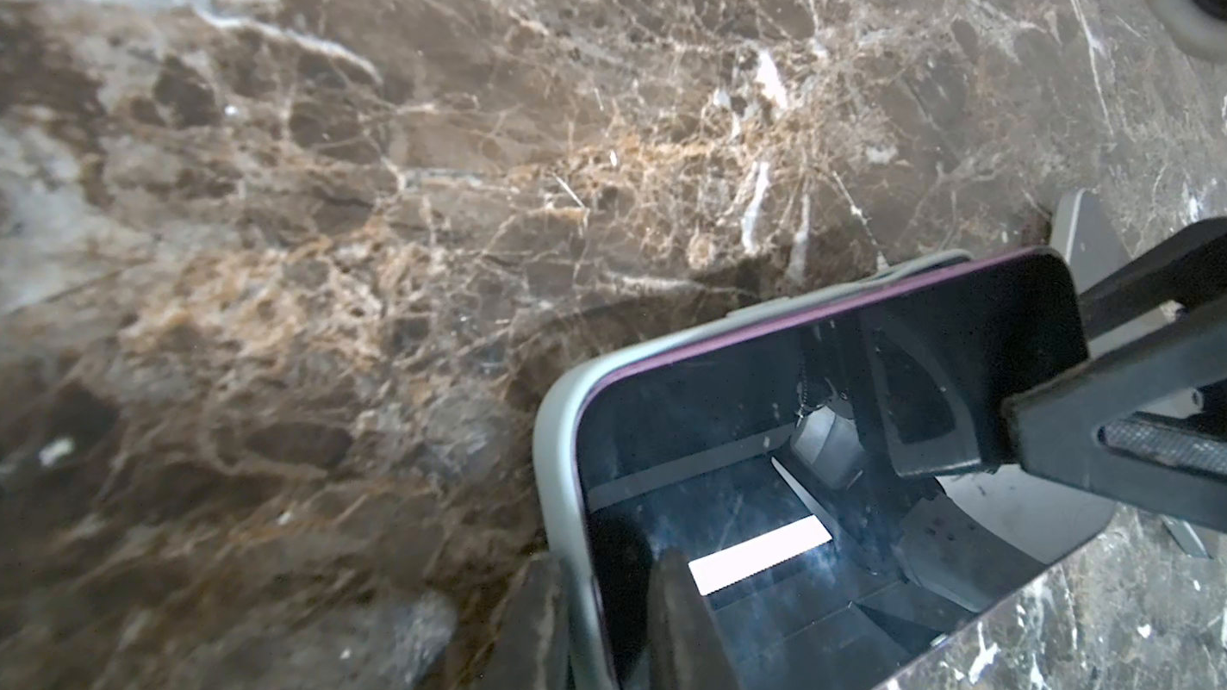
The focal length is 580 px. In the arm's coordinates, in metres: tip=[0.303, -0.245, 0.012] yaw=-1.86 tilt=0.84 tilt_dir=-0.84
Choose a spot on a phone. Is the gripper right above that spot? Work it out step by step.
Phone: pixel (769, 440)
Spot straight below the gripper: (598, 594)
Error right in the picture ≈ 0.035 m
Error up in the picture ≈ 0.022 m
Picture right, in the arm's axes = (cos(yaw), sin(yaw)) = (cos(-1.86), sin(-1.86)) = (-0.285, -0.958)
Picture up, in the arm's axes = (-sin(yaw), cos(yaw)) = (0.958, -0.285)
Move = error right × picture right + error up × picture up = 0.035 × (-0.285, -0.958) + 0.022 × (0.958, -0.285) = (0.011, -0.040) m
Goal = tip + move = (0.303, -0.245) + (0.011, -0.040) = (0.314, -0.285) m
Length of the move = √(0.011² + (-0.040)²) = 0.041 m
Lined up (within 0.02 m)? 0.041 ≥ 0.02, so no
